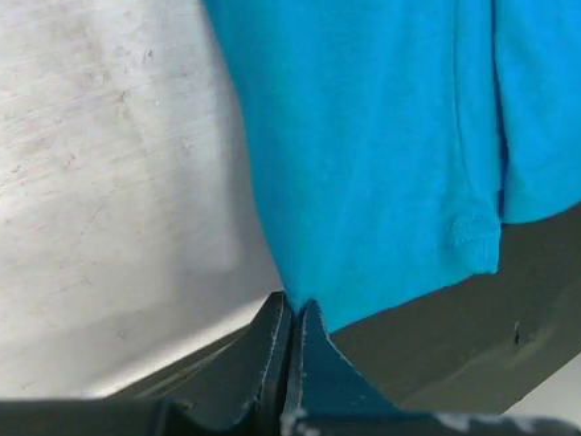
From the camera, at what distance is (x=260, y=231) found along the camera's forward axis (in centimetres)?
15.8

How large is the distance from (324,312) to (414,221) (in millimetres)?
45

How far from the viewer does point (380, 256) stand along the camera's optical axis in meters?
0.178

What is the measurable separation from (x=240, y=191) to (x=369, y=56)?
53 mm

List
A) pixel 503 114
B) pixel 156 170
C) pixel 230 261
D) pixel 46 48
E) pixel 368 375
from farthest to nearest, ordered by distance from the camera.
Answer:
pixel 368 375, pixel 503 114, pixel 230 261, pixel 156 170, pixel 46 48

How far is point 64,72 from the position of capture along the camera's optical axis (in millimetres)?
116

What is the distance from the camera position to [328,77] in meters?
0.144

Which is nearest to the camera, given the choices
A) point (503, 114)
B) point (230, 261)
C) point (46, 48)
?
point (46, 48)

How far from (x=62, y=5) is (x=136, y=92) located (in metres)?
0.023

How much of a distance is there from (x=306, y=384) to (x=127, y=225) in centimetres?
7.4

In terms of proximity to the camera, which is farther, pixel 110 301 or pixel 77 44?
pixel 110 301

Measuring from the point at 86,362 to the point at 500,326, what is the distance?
0.196 meters

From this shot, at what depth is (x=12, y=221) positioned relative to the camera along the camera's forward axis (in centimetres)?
12.1

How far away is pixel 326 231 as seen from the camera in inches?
6.19

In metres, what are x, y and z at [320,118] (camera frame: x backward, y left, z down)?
(-0.146, -0.009, -0.027)

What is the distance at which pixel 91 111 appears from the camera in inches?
4.80

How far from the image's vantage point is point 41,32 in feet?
0.366

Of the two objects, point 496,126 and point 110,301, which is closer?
point 110,301

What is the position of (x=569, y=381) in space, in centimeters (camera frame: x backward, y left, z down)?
(-32.8, -18.4, 10.7)

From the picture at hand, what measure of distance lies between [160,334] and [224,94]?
0.234 feet

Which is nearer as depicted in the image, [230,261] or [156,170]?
[156,170]

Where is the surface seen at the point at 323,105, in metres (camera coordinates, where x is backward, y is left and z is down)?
(-0.145, -0.009, -0.031)

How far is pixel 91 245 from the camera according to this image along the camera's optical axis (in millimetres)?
133
